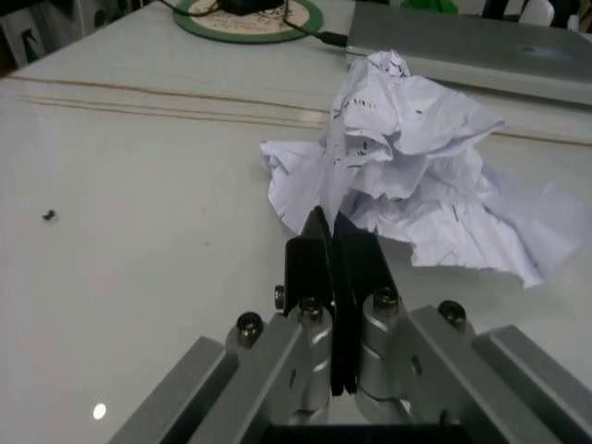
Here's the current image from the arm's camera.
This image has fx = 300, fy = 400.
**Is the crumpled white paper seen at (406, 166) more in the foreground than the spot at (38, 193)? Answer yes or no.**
yes

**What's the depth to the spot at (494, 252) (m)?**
0.147 m

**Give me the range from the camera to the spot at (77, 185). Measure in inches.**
7.4 in

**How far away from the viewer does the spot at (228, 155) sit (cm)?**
21.6 cm

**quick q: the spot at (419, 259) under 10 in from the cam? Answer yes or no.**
yes

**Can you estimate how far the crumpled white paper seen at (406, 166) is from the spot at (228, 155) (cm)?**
12.7 cm

